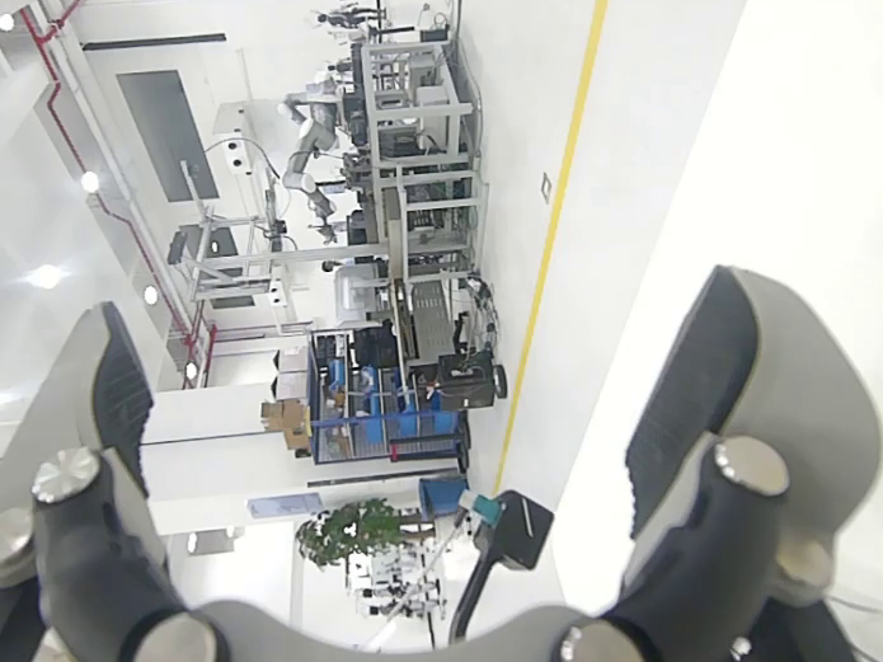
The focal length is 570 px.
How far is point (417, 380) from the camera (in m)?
4.804
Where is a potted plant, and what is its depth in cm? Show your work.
Pixel: (365, 525)
Endpoints: (298, 548), (400, 514)
Size in the image = sqrt((400 - 298)^2 + (548 - 514)^2) = 108 px
Physical size: about 115.6 cm
Depth = focal length * physical size / size in the image = 570 * 115.6 / 108 = 610.1 cm
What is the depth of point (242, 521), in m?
5.861
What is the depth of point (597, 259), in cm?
233.7
